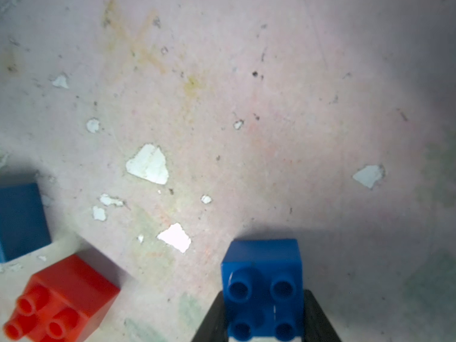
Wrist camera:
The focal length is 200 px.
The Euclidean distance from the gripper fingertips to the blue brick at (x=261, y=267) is twenty-five millimetres.
